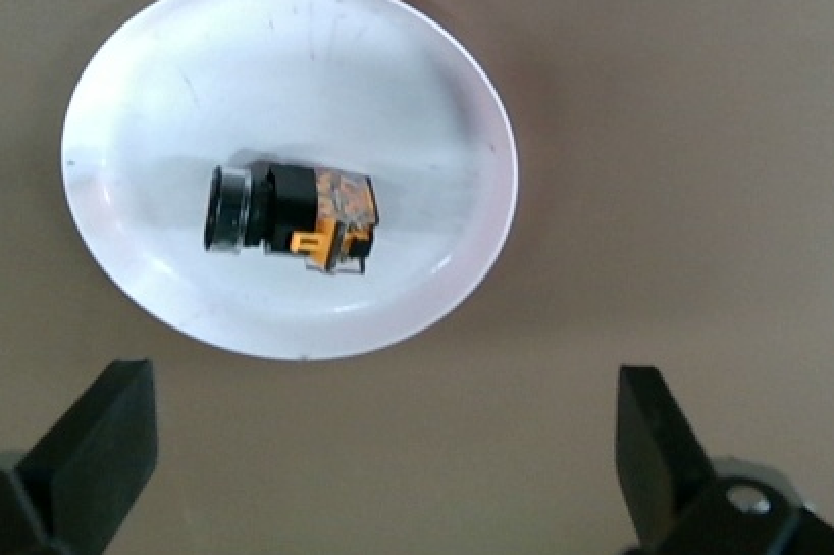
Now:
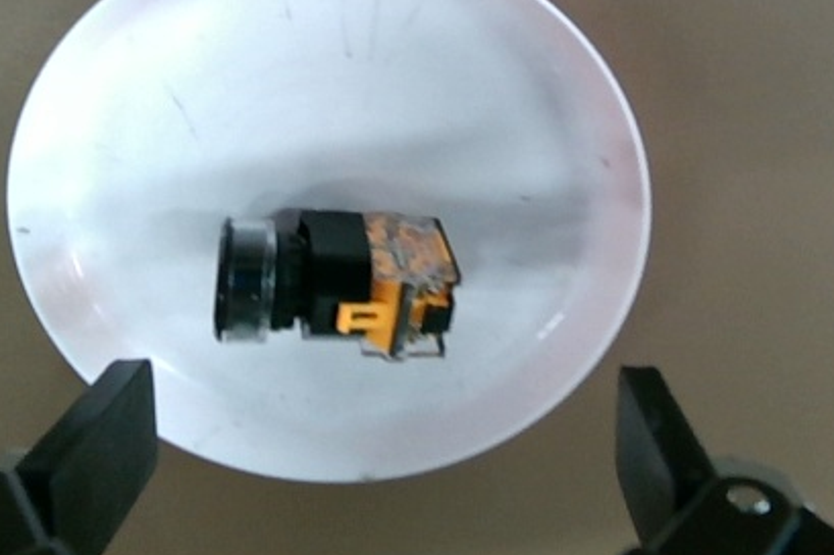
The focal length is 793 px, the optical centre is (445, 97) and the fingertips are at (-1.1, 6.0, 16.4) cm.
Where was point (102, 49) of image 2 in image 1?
[136, 41]
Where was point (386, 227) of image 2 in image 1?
[330, 180]
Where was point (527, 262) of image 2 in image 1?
[431, 213]
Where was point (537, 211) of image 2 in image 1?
[440, 177]
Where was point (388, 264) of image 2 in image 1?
[329, 207]
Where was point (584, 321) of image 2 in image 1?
[468, 258]
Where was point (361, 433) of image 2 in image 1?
[301, 325]
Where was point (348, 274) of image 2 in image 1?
[300, 212]
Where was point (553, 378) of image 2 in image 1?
[444, 297]
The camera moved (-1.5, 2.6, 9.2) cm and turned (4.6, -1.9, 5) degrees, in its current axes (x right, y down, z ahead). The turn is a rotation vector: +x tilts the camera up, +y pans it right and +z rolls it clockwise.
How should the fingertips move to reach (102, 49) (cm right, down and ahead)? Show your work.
Same point in image 1: (136, 41)
Lens distortion: small
Without the rotation = (136, 41) rotated by (-4.6, 1.9, -5) degrees = (165, 131)
Shift in y = 131 - 49 = 82 px
Pixels from centre = 131 - 97 = 34 px
Depth = (focal length * move down - pixels from centre * move ahead) / shift = (793 * 2.6 - 34 * 9.2) / 82 = (2061.8 - 312.8) / 82 = 1749 / 82 = 21.3 cm
Right of the camera = (x - centre x) * depth / focal length = (102 - 445) * 21.3 / 793 = -9.2 cm
Down from the camera = (y - centre y) * depth / focal length = (49 - 97) * 21.3 / 793 = -1.3 cm
From the fingertips = (right, down, depth) - fingertips = (-9.2, -1.3, 21.3) - (-1.1, 6.0, 16.4) = (-8.1, -7.3, 4.9) cm
If I closed now, would that point be between the fingertips? no
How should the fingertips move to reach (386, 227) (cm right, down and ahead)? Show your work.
Same point in image 1: (330, 180)
Lens distortion: small
Without the rotation = (330, 180) rotated by (-4.6, 1.9, -5) degrees = (366, 253)
Shift in y = 253 - 227 = 26 px
Pixels from centre = 253 - 97 = 156 px
Depth = (focal length * move down - pixels from centre * move ahead) / shift = (793 * 2.6 - 156 * 9.2) / 26 = (2061.8 - 1435.2) / 26 = 626.6 / 26 = 24.1 cm
Right of the camera = (x - centre x) * depth / focal length = (386 - 445) * 24.1 / 793 = -1.8 cm
Down from the camera = (y - centre y) * depth / focal length = (227 - 97) * 24.1 / 793 = 4.0 cm
From the fingertips = (right, down, depth) - fingertips = (-1.8, 4.0, 24.1) - (-1.1, 6.0, 16.4) = (-0.7, -2.0, 7.7) cm
If I closed now, would that point be between the fingertips? no
